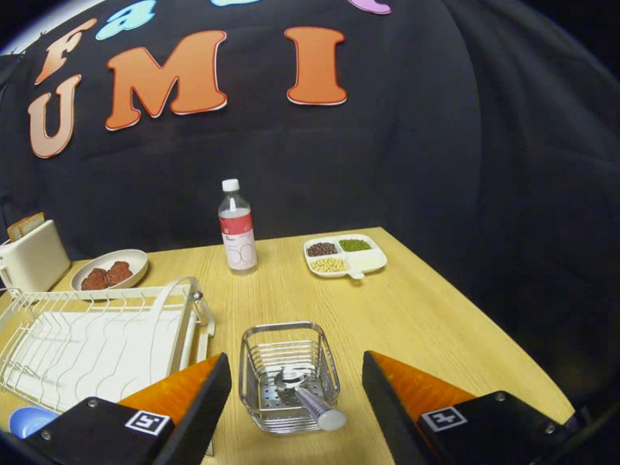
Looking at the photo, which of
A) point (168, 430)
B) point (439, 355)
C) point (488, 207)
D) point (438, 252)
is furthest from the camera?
point (438, 252)

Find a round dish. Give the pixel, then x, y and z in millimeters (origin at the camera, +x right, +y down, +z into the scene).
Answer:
(111, 270), at (-428, 86, 445)

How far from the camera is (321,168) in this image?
0.656 metres

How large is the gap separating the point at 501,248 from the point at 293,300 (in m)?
0.648

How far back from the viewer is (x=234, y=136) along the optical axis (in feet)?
1.939

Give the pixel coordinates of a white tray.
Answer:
(346, 256)

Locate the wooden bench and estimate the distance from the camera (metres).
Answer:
[415,329], 0.306 metres

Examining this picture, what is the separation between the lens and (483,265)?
0.701m

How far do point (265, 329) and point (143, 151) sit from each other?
62.8 cm

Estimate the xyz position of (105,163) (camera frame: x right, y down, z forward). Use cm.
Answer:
(-55.9, -23.7, 54.6)

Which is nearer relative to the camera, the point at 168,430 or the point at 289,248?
the point at 168,430

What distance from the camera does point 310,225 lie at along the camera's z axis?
27.95 inches

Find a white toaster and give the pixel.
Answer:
[30, 257]

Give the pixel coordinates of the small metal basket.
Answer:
(289, 376)

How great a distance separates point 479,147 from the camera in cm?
61.0

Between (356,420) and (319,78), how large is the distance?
2.469 ft

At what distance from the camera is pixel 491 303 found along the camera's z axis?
0.677m

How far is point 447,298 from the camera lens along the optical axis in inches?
14.32

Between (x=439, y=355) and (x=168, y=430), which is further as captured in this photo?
(x=439, y=355)

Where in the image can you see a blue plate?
[30, 418]

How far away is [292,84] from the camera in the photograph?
0.558 metres

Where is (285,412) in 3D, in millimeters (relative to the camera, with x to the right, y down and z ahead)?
(-15, 145, 144)

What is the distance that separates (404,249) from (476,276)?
0.418m
